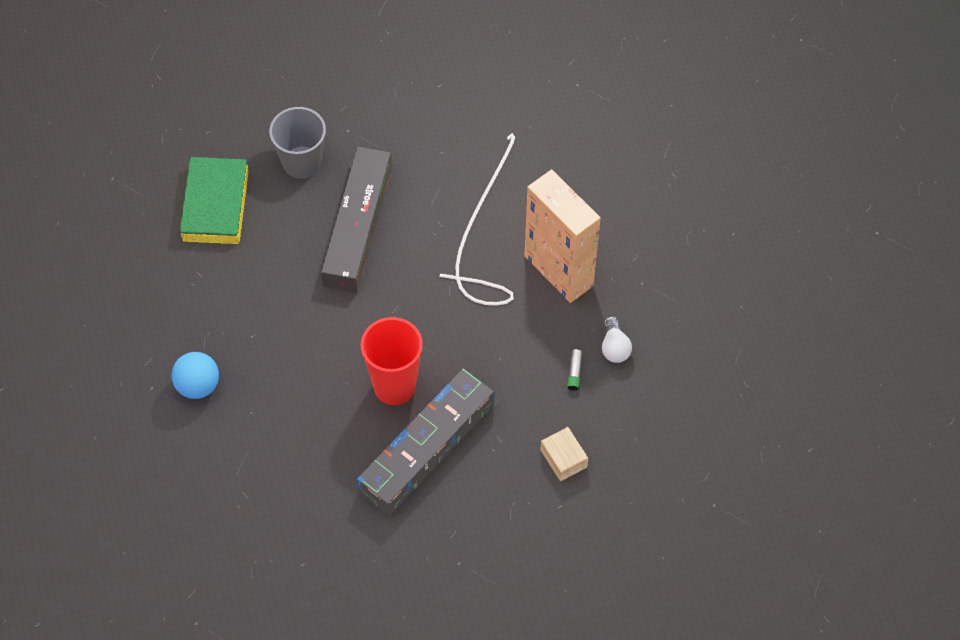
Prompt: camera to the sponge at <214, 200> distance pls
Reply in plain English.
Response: Depth: 8.5 feet.

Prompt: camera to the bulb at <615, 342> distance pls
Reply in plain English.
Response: Depth: 8.2 feet.

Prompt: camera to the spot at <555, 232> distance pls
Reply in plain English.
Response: Depth: 8.1 feet.

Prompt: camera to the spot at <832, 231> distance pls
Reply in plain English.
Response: Depth: 8.6 feet.

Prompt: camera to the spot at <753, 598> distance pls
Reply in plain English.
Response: Depth: 7.8 feet.

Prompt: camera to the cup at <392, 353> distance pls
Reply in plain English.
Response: Depth: 8.1 feet.

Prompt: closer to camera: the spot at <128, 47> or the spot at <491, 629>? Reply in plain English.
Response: Going with the spot at <491, 629>.

